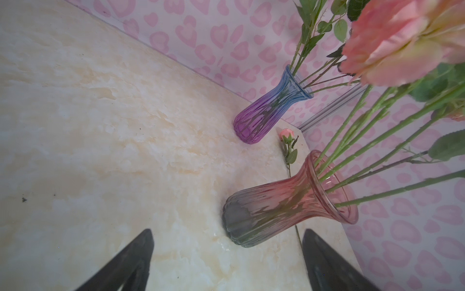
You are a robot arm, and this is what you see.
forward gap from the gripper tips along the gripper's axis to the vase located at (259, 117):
38.6 cm
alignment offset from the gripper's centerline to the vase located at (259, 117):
9.9 cm to the right and 5.5 cm down
